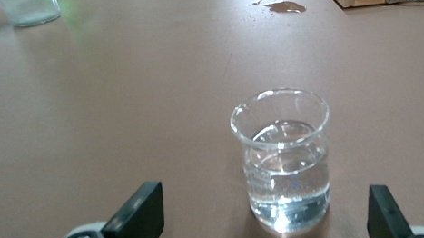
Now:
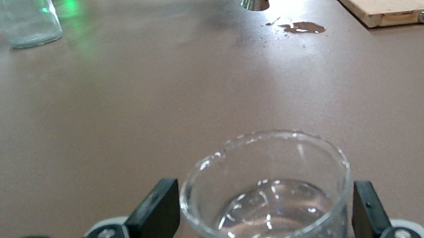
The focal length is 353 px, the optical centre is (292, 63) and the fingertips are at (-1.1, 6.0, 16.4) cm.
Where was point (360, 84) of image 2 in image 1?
[336, 57]
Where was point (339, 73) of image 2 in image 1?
[318, 48]
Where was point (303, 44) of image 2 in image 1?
[287, 23]
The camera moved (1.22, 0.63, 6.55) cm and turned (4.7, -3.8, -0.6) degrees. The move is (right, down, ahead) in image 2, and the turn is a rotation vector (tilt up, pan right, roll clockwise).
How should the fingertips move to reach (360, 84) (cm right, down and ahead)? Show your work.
Same point in image 1: (336, 57)
Lens distortion: small
Without the rotation = (336, 57) rotated by (-4.7, 3.8, 0.6) degrees = (360, 87)
Parallax in y = 87 - 84 = 3 px, too small to triangulate
Depth by eye ~ 28.5 cm
Right of the camera = (x - centre x) * depth / focal length = (360 - 292) * 28.5 / 353 = 5.5 cm
Down from the camera = (y - centre y) * depth / focal length = (84 - 63) * 28.5 / 353 = 1.7 cm
Offset = (right, down, depth) - fingertips = (5.5, 1.7, 28.5) - (-1.1, 6.0, 16.4) = (6.6, -4.3, 12.1) cm
Between the fingers? no
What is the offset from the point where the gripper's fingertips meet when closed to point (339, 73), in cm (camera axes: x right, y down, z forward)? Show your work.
Same point in image 1: (318, 48)
Lens distortion: small
Without the rotation = (318, 48) rotated by (-4.7, 3.8, 0.6) degrees = (342, 77)
Parallax in y = 77 - 73 = 4 px, too small to triangulate
Depth by eye ~ 30.9 cm
Right of the camera = (x - centre x) * depth / focal length = (339 - 292) * 30.9 / 353 = 4.1 cm
Down from the camera = (y - centre y) * depth / focal length = (73 - 63) * 30.9 / 353 = 0.9 cm
Offset = (right, down, depth) - fingertips = (4.1, 0.9, 30.9) - (-1.1, 6.0, 16.4) = (5.2, -5.1, 14.5) cm
Between the fingers? no
